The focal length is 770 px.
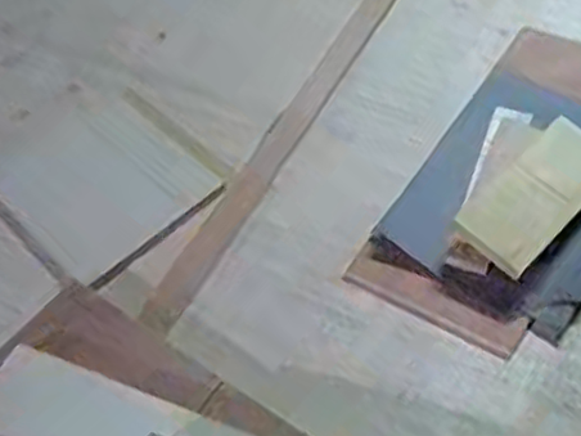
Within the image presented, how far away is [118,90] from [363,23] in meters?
0.404

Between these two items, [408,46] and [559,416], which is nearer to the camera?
[559,416]

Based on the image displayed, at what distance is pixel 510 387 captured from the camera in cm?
73.1

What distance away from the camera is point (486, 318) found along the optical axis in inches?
30.22

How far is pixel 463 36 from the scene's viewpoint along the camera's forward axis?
99.8 centimetres

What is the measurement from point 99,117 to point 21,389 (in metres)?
0.559

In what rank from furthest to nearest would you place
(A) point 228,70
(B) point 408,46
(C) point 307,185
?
(A) point 228,70
(B) point 408,46
(C) point 307,185

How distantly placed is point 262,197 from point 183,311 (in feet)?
0.534

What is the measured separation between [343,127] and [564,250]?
0.300 meters

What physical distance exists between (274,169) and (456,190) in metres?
0.217

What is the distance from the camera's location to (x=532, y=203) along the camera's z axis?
30.80 inches

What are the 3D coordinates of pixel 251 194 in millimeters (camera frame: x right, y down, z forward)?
(-43, -28, 899)

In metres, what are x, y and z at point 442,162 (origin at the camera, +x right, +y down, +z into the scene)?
(0.176, -0.064, 0.872)

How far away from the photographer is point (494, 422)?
28.32 inches

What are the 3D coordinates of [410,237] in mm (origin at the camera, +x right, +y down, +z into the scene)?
(130, 19, 819)

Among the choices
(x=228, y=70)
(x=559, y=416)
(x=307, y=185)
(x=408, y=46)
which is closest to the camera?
(x=559, y=416)

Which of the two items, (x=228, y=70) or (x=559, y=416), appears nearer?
(x=559, y=416)

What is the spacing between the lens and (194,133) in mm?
1364

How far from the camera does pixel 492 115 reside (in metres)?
0.880

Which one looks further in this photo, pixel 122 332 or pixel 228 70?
pixel 228 70

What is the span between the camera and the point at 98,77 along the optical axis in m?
1.161

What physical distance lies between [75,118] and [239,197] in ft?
1.427

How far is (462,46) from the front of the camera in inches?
38.78
